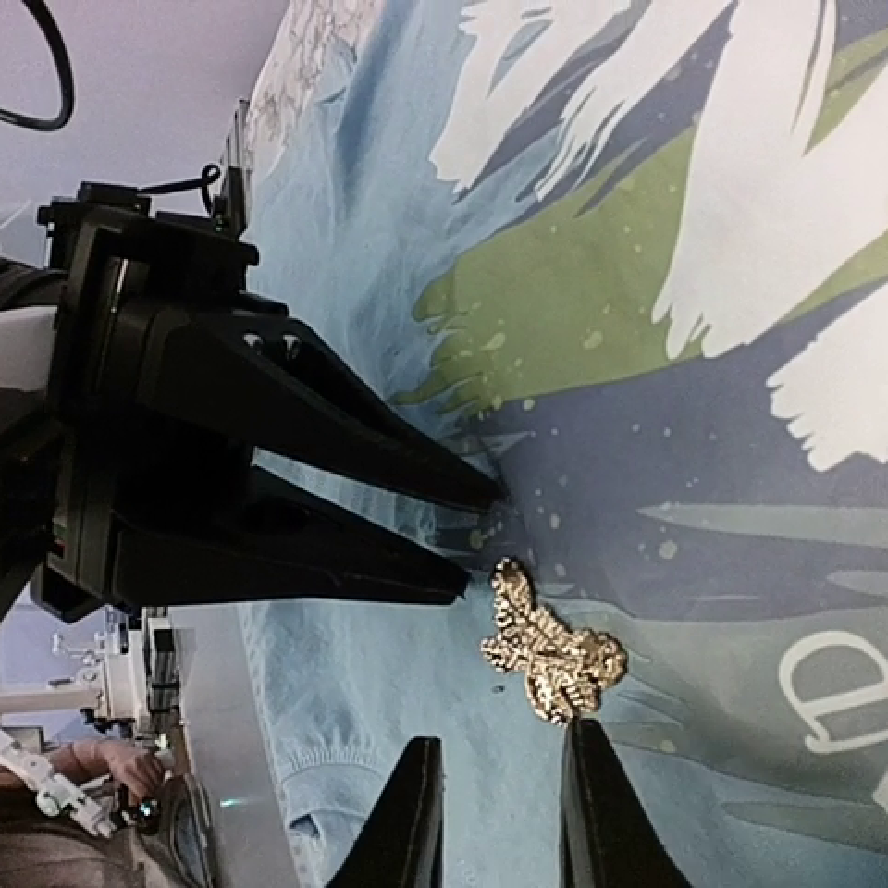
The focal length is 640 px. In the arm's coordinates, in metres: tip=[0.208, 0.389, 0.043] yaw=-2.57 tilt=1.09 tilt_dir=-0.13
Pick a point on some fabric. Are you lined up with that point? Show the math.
Fabric: at (729, 267)
Where the gripper would land, going straight down: (612, 726)
Gap right in the picture ~ 0.031 m
Gap up in the picture ~ 0.079 m
Picture right, in the arm's axes = (cos(yaw), sin(yaw)) = (cos(-2.57), sin(-2.57)) = (-0.841, -0.541)
Picture up, in the arm's axes = (-sin(yaw), cos(yaw)) = (0.541, -0.841)
Move = gap right * picture right + gap up * picture up = 0.031 * (-0.841, -0.541) + 0.079 * (0.541, -0.841) = (0.017, -0.083) m
New position = tip + move = (0.208, 0.389) + (0.017, -0.083) = (0.225, 0.306) m
Distance to move = sqrt(0.017**2 + (-0.083)**2) = 0.085 m
Lined up (within 0.02 m)? 0.085 >= 0.02, so no
